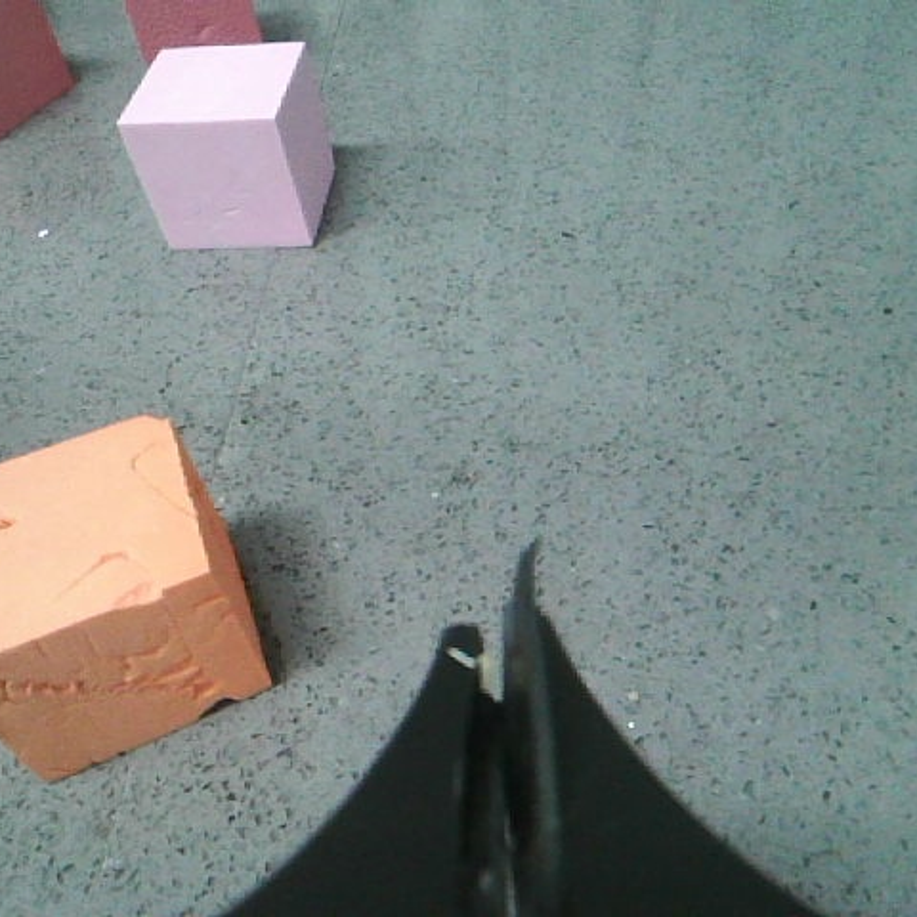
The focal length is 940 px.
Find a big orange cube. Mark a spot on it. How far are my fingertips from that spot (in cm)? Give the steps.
Where the fingertips would meet: at (507, 694), depth ≈ 11.7 cm
Big orange cube: at (88, 612), depth ≈ 21.5 cm
Ahead = object depth - fingertip depth = 21.5 - 11.7 = 9.8 cm
Right of the fingertips ≈ -9.2 cm
Down from the fingertips ≈ 0.8 cm
Total distance = √(ahead² + right² + down²) = √(9.8² + (-9.2)² + 0.8²) = 13.5 cm
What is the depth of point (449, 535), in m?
0.294
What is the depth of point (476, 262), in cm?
38.4
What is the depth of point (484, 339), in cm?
35.3
